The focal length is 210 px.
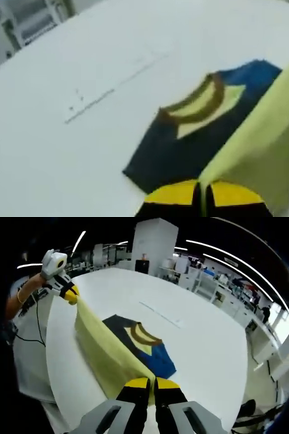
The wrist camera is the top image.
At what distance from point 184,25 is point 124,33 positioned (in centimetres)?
18.0

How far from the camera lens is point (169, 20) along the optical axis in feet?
1.983

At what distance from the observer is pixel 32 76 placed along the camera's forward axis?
0.628m

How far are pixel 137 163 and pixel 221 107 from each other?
16.2cm

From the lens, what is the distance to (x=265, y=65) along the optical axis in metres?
0.365

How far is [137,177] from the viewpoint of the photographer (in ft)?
0.991

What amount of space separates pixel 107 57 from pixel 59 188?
1.152 feet

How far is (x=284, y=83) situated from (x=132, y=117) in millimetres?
273

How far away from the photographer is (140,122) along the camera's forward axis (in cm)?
37.7

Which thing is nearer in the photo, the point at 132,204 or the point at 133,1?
the point at 132,204

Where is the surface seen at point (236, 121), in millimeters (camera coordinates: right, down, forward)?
(140, 22, 310)

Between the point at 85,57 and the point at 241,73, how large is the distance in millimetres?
426

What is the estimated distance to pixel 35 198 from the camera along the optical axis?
1.093 ft

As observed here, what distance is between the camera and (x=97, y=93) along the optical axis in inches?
18.34

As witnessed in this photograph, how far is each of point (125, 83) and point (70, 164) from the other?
0.205m

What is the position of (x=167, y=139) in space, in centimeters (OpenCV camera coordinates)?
(3.4, 4.8, 32.9)

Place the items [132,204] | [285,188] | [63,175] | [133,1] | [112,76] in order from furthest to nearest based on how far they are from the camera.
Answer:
[133,1]
[112,76]
[63,175]
[132,204]
[285,188]

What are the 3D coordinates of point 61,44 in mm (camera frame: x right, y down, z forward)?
(-311, -215, 712)

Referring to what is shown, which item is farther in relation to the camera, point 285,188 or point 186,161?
point 186,161

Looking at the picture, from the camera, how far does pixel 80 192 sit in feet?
1.049

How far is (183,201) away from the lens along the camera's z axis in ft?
0.307

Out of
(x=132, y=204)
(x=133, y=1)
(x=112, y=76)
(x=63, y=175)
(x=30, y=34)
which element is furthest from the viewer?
(x=30, y=34)

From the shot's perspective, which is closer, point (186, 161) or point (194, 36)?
point (186, 161)
